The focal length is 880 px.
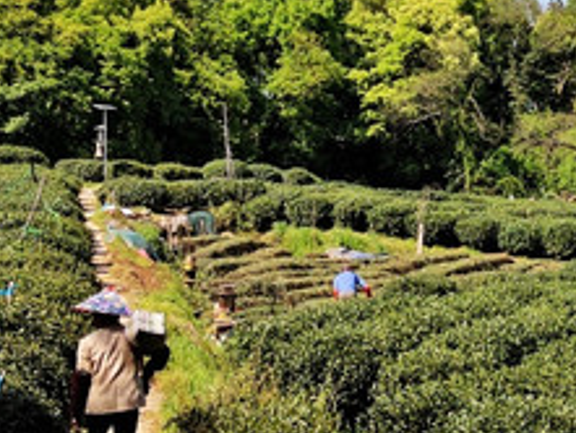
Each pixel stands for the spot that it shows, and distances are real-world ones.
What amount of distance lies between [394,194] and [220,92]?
16.8 meters

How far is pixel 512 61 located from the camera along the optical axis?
161 ft

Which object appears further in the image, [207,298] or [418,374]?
[207,298]

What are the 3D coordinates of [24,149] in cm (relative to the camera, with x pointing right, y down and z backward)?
(-1089, -288, -3800)

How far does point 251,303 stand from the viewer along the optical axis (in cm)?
1859

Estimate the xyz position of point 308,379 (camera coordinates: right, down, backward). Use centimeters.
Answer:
(28, 190, -1071)

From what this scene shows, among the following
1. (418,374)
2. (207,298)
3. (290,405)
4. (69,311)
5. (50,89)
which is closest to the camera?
(290,405)

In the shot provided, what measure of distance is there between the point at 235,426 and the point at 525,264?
16845 mm

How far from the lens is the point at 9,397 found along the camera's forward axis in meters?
8.28

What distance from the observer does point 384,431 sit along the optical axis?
9.24 metres

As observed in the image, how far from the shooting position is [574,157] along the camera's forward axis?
43712 millimetres

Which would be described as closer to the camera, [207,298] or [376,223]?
[207,298]

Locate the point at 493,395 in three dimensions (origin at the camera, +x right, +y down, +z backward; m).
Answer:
(2.25, 1.92, -9.62)

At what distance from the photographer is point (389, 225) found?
28037mm

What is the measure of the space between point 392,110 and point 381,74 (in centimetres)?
237

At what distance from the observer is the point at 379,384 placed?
10.3 metres

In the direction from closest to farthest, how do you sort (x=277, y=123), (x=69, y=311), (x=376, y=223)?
(x=69, y=311) → (x=376, y=223) → (x=277, y=123)

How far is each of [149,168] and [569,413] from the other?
3212 cm

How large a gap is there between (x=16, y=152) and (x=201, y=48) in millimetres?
14467

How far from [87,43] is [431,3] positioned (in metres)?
18.1

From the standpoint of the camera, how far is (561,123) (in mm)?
45671

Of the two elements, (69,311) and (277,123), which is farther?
(277,123)

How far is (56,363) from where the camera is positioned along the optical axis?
10.0m
